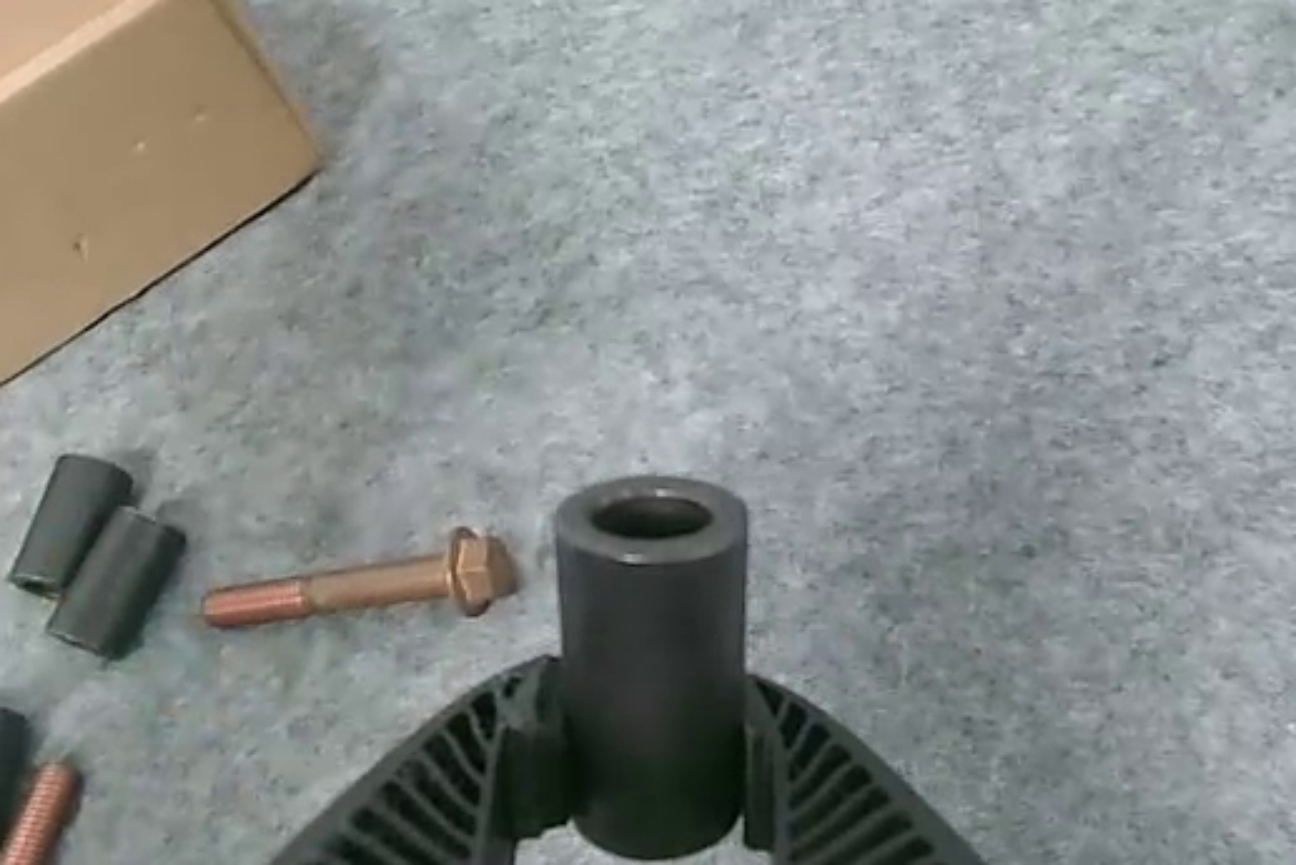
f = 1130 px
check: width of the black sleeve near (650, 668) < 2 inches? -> yes
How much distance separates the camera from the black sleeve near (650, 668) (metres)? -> 0.112 metres
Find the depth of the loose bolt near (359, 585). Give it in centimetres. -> 26.0 centimetres
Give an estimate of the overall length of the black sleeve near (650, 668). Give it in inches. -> 1.6 inches
